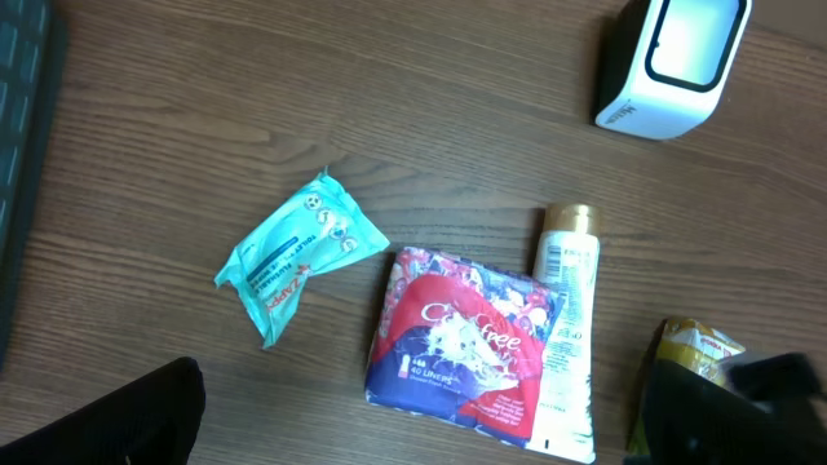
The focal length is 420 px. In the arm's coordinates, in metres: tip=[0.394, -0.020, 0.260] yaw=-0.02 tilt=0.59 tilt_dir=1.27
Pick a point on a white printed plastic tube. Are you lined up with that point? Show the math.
White printed plastic tube: at (570, 243)
Where the gripper would land: (354, 306)
Error right in the picture ~ 0.169 m
Error up in the picture ~ 0.053 m
Picture right, in the arm's axes = (cos(yaw), sin(yaw)) = (cos(-0.02), sin(-0.02)) = (1.000, -0.020)
Picture up, in the arm's axes = (-sin(yaw), cos(yaw)) = (0.020, 1.000)
Move = error right * picture right + error up * picture up = 0.169 * (1.000, -0.020) + 0.053 * (0.020, 1.000) = (0.170, 0.050) m
Goal = tip + move = (0.394, -0.020) + (0.170, 0.050) = (0.564, 0.030) m
Distance to move = sqrt(0.170**2 + 0.050**2) = 0.177 m
Lined up (within 0.02 m)? 0.177 >= 0.02, so no
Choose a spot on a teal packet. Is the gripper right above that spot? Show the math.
Teal packet: at (317, 237)
Where the gripper would land: (354, 306)
Error right in the picture ~ -0.032 m
Error up in the picture ~ 0.055 m
Picture right, in the arm's axes = (cos(yaw), sin(yaw)) = (cos(-0.02), sin(-0.02)) = (1.000, -0.020)
Picture up, in the arm's axes = (-sin(yaw), cos(yaw)) = (0.020, 1.000)
Move = error right * picture right + error up * picture up = -0.032 * (1.000, -0.020) + 0.055 * (0.020, 1.000) = (-0.031, 0.056) m
Goal = tip + move = (0.394, -0.020) + (-0.031, 0.056) = (0.363, 0.036) m
Distance to move = sqrt((-0.031)**2 + 0.056**2) = 0.064 m
Lined up (within 0.02 m)? 0.064 >= 0.02, so no
